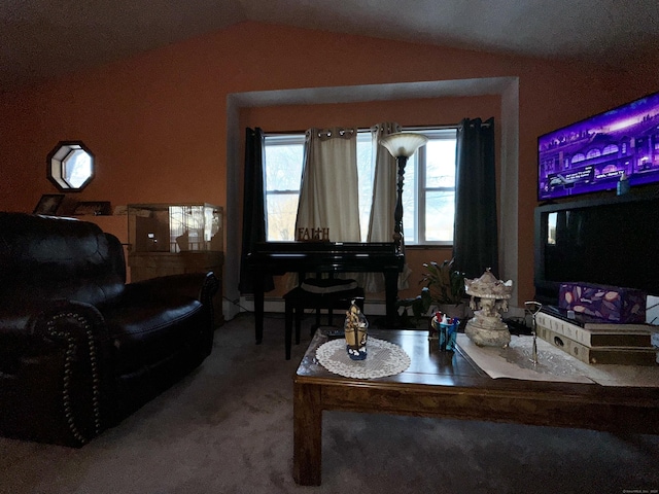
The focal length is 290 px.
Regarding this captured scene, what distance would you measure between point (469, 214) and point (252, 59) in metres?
2.68

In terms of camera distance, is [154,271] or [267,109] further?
[267,109]

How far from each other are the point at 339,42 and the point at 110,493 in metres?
3.40

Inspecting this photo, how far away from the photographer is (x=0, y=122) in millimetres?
3424

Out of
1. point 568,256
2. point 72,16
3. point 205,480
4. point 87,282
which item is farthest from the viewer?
point 72,16

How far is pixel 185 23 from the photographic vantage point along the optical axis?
2.70m

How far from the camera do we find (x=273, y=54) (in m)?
2.86

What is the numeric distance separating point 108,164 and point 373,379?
3715 millimetres

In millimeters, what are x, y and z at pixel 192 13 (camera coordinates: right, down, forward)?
(-1239, -2103, 2586)

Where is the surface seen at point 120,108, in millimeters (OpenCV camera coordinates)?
(-2278, -1513, 3133)

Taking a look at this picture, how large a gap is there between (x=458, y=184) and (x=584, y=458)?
2.36m

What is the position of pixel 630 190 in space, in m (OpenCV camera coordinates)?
(1.91, -0.36, 1.82)

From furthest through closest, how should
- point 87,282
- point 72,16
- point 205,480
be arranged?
point 72,16, point 87,282, point 205,480

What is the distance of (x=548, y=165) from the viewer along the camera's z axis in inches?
91.0

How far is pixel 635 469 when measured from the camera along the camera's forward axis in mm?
974

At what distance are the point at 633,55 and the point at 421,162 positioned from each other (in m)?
1.70

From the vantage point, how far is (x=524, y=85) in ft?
8.44

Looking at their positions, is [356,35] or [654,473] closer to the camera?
[654,473]

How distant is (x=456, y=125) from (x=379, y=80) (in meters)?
0.93

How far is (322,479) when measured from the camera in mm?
942

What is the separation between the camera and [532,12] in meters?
2.01

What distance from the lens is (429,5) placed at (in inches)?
85.0
